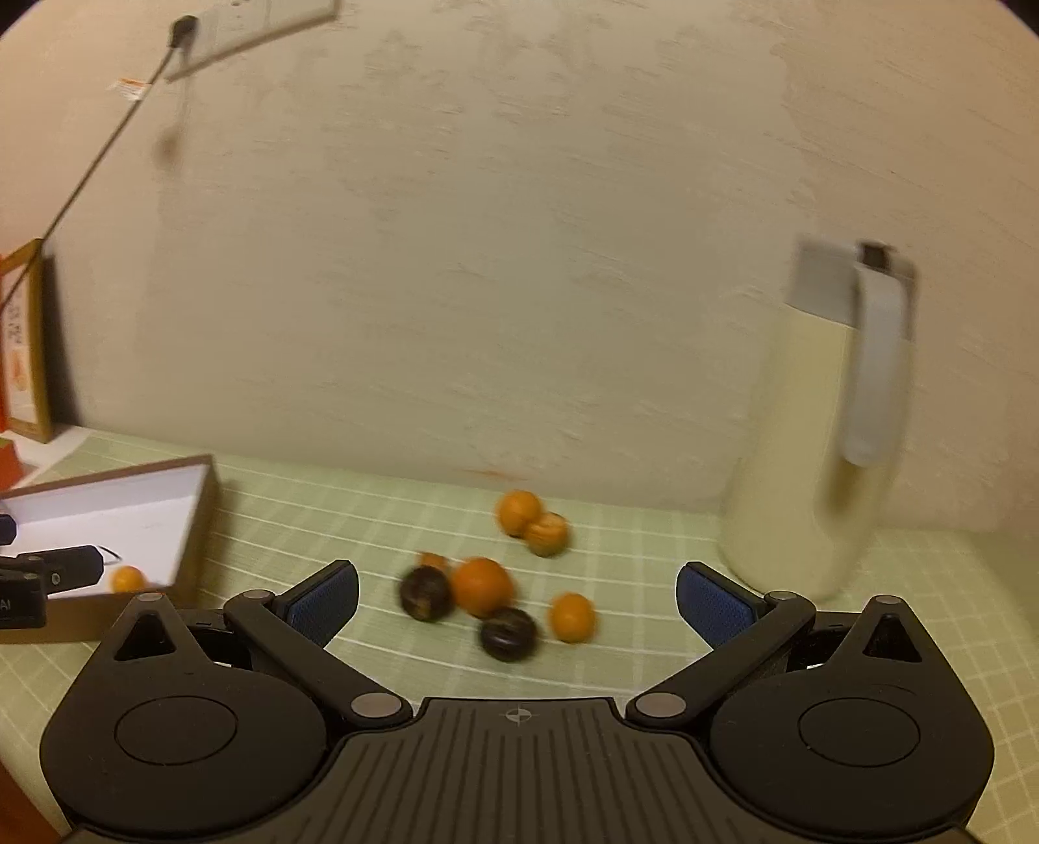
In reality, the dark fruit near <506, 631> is 3.6 cm wide.
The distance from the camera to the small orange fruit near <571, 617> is 29.2 cm.
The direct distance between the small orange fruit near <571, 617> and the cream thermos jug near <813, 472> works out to 18.5 cm.
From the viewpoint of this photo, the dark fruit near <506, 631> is 28.4 cm away.
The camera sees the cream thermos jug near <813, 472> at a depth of 27.8 cm.
